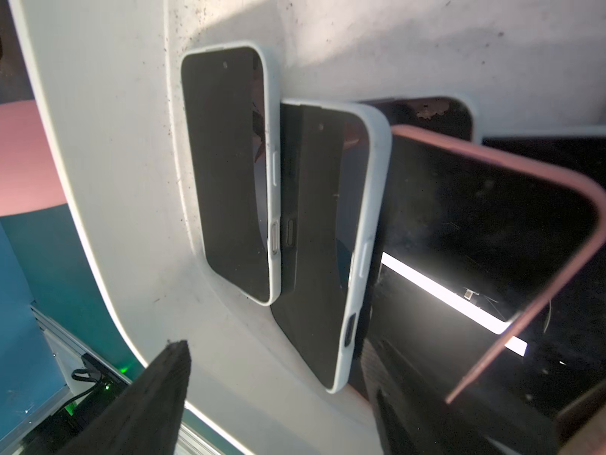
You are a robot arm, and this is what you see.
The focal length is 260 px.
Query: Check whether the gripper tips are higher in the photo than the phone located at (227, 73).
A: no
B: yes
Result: A
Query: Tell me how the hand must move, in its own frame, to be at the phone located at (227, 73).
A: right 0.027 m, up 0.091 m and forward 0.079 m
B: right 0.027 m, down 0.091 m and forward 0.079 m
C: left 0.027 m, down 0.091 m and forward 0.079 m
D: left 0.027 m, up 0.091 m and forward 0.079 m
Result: D
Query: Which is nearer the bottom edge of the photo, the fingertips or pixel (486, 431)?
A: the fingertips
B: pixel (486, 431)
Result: B
